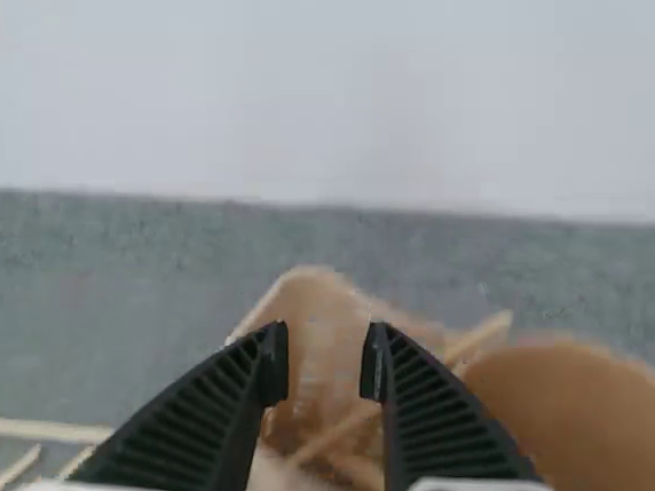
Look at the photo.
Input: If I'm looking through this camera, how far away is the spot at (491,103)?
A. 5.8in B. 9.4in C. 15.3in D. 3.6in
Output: C
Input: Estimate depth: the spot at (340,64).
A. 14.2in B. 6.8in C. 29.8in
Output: A
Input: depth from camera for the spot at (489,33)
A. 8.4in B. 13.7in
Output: B
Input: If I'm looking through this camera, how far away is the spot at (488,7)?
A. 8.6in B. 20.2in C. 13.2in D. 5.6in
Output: C
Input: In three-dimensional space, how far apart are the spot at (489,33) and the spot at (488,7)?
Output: 0.7in.
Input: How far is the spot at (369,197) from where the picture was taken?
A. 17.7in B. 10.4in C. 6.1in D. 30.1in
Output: A
